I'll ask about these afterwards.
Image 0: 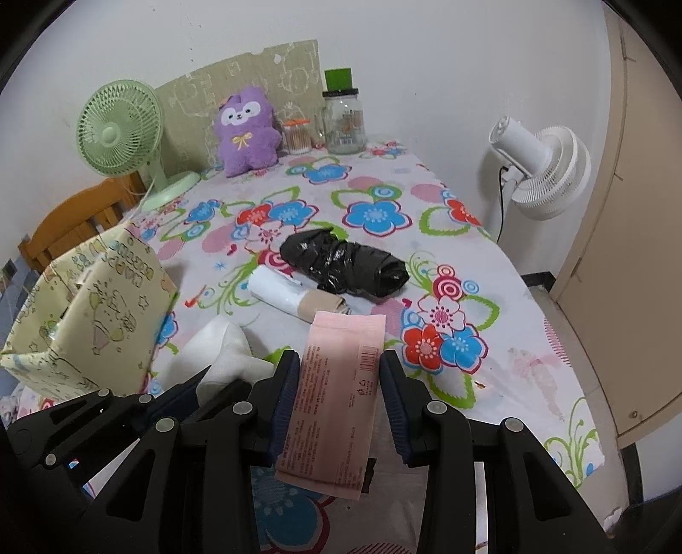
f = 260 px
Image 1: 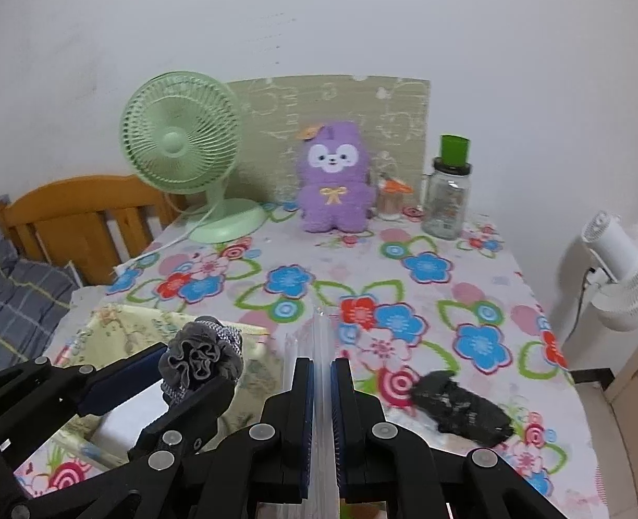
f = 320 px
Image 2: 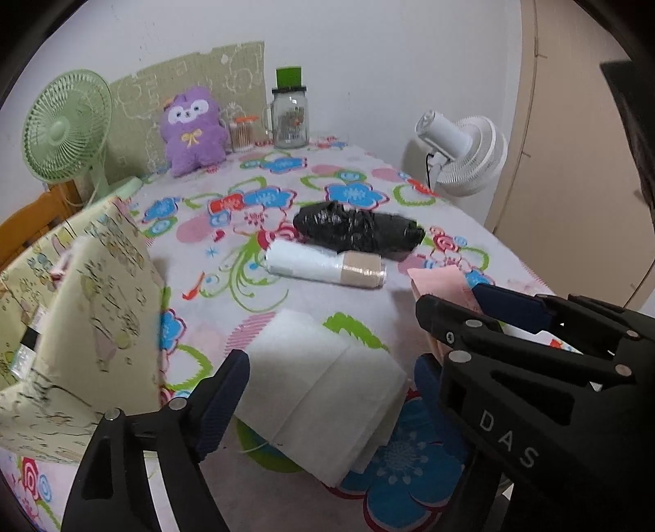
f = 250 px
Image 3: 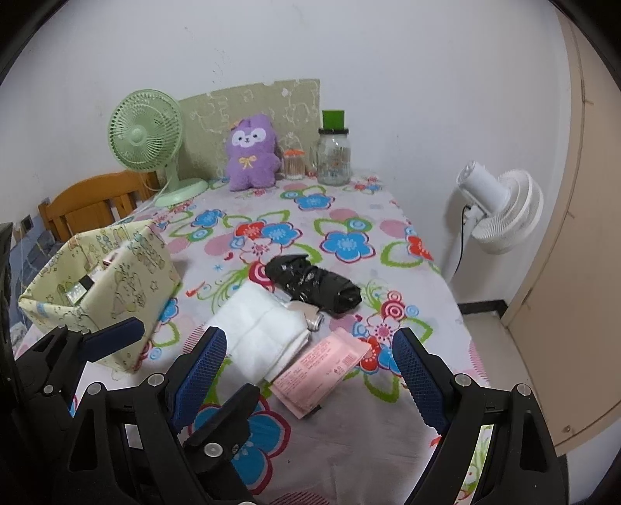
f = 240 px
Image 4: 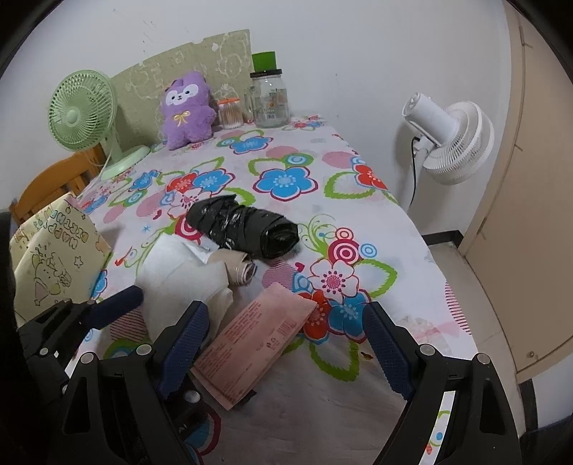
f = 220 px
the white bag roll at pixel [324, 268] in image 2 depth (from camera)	18.9 centimetres
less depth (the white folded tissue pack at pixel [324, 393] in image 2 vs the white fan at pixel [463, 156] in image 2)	The white folded tissue pack
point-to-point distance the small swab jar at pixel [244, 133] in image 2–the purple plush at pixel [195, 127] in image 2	11.9 centimetres
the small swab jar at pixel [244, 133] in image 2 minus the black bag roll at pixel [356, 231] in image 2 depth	25.1 centimetres
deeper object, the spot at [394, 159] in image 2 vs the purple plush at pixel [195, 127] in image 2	The spot at [394, 159] in image 2
